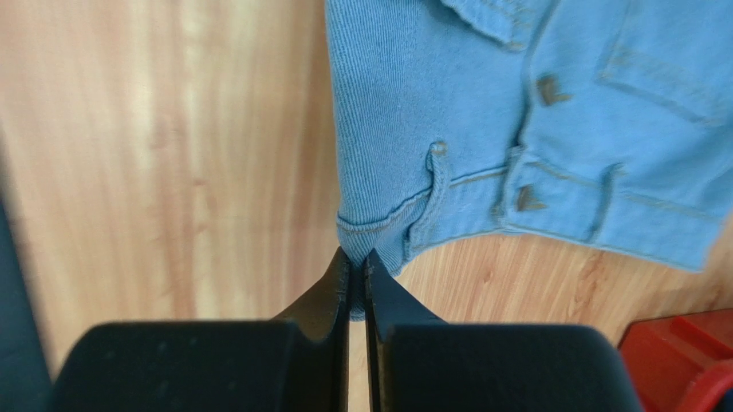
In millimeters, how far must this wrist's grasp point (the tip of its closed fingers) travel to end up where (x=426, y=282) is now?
112

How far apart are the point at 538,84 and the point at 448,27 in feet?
0.222

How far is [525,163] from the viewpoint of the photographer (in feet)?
0.742

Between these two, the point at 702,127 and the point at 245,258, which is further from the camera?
the point at 702,127

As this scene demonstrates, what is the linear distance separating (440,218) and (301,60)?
0.384 ft

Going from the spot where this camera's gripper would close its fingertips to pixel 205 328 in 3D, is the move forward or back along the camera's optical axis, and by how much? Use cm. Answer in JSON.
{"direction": "back", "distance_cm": 11.6}

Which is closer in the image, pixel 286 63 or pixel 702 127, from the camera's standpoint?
pixel 286 63

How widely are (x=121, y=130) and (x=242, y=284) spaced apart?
0.097 m

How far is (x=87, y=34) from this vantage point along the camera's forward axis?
141mm

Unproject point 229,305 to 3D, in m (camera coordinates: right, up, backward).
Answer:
(-0.075, -0.057, -0.208)

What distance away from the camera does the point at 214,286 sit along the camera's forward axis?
0.200 m

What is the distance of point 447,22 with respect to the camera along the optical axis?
18.0 centimetres

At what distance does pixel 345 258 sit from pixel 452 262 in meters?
0.141

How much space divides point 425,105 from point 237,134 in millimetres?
93

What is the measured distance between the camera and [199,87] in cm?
16.0

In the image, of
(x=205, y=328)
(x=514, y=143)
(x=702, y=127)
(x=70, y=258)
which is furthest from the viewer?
(x=702, y=127)

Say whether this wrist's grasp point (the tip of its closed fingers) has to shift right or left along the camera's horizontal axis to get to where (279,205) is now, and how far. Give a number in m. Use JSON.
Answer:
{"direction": "left", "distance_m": 0.042}

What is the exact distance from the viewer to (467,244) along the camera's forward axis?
0.243 metres

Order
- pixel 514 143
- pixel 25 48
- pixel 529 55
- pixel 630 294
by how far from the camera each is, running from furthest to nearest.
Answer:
pixel 630 294 > pixel 514 143 > pixel 529 55 > pixel 25 48

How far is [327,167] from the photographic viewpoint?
0.193 meters

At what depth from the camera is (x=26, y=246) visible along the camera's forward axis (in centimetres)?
16.4

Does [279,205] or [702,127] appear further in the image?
[702,127]

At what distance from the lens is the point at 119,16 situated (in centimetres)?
14.2

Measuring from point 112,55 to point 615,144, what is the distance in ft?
0.931

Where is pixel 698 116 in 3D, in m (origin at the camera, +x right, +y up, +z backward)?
(0.229, 0.060, -0.248)

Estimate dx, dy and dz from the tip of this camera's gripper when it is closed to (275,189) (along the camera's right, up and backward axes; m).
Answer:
(-0.044, 0.025, -0.039)

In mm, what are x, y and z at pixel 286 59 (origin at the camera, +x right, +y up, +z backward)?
(-34, 66, -166)
